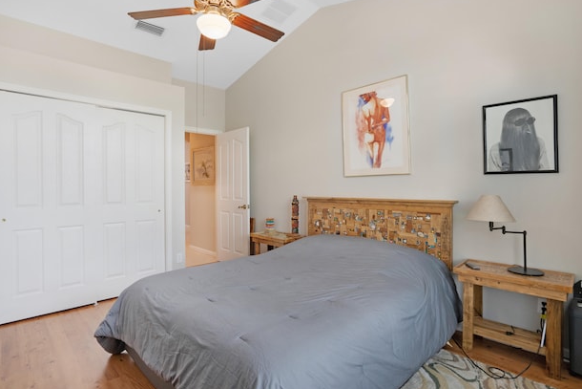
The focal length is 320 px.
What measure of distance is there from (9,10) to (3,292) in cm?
269

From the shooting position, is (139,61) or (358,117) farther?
(139,61)

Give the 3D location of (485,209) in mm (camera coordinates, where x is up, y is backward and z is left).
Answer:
(-108, -2269, -1378)

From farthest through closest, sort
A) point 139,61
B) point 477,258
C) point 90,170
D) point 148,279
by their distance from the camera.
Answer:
1. point 139,61
2. point 90,170
3. point 477,258
4. point 148,279

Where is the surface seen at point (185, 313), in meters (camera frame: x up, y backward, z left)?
(-0.60, -1.60, 0.54)

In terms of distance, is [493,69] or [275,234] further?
[275,234]

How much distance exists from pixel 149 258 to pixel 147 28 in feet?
8.72

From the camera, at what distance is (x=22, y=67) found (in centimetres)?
285

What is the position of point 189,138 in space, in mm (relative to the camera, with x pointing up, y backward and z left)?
(1169, -6516, 2110)

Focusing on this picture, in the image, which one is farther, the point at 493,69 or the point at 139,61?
the point at 139,61

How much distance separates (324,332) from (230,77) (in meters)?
4.25

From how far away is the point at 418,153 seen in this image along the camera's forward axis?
2906 millimetres

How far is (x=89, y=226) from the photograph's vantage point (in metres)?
3.25

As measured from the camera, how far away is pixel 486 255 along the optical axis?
2568mm

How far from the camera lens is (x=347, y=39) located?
11.2 feet

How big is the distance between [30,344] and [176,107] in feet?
8.95

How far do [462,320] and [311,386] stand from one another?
74.4 inches

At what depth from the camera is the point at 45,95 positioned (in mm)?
2953

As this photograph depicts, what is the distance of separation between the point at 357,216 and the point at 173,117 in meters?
2.50

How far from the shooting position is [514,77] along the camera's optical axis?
2403mm

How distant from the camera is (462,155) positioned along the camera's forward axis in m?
2.66

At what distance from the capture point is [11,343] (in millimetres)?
2456

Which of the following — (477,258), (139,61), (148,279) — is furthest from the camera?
(139,61)
